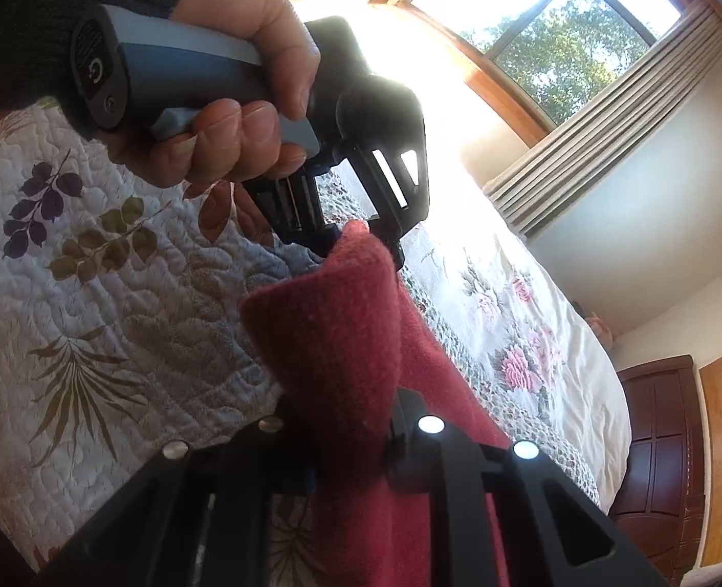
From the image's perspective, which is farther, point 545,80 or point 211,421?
point 545,80

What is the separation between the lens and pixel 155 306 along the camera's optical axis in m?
0.169

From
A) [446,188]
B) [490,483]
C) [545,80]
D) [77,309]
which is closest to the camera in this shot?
[490,483]

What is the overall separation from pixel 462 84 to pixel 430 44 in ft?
1.005

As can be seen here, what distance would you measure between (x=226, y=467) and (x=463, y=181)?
122.4 cm

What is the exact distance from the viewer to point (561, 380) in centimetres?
78.5

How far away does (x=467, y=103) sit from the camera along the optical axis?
1.437 metres

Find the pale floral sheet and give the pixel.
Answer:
(527, 322)

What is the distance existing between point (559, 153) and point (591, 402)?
1166 mm

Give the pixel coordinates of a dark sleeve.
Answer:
[41, 15]

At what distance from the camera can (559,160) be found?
125.3cm

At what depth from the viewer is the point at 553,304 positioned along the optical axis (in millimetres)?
985

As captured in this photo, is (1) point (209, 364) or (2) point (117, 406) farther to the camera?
(1) point (209, 364)

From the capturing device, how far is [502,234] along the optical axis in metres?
1.032

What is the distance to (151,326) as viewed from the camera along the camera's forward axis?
165mm

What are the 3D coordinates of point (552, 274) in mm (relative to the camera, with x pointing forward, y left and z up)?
(1634, -1148, 112)

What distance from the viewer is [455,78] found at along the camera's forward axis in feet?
4.559

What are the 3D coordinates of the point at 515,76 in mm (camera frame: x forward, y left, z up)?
(1339, -908, 1248)

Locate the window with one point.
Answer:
(543, 10)

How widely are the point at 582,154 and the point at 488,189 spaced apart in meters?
0.570
